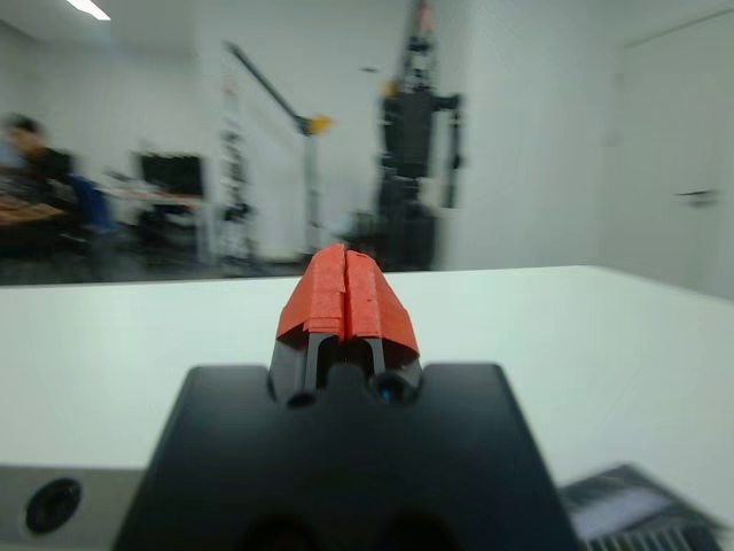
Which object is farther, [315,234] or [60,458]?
[315,234]

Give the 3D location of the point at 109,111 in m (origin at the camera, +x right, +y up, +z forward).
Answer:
(-2.765, 2.072, 3.988)

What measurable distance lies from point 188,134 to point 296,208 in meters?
1.536

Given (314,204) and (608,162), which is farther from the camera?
(314,204)

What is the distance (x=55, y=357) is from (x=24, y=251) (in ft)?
8.852

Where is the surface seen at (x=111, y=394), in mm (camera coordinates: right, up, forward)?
(-199, -89, 292)

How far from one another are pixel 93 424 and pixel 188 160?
13.821ft

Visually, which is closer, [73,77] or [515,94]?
[515,94]

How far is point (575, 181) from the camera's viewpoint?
330.7 centimetres

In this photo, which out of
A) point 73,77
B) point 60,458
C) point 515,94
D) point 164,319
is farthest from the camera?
point 73,77

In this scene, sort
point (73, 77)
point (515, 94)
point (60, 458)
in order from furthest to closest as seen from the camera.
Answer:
point (73, 77)
point (515, 94)
point (60, 458)

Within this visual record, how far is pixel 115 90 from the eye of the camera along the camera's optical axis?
3929 millimetres

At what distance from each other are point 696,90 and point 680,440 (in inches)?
138.00

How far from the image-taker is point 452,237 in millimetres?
3422

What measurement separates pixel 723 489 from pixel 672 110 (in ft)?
11.937

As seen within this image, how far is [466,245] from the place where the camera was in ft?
11.318

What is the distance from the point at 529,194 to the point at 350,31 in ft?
8.417

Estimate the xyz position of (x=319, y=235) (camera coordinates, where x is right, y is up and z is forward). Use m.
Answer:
(-0.337, 0.666, 4.269)

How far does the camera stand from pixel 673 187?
2.646 meters

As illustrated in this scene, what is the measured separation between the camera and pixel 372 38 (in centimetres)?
373.7

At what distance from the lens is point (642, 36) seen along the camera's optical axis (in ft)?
8.920

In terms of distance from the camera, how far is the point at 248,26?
12.002ft

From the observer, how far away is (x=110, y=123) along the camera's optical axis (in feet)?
13.206
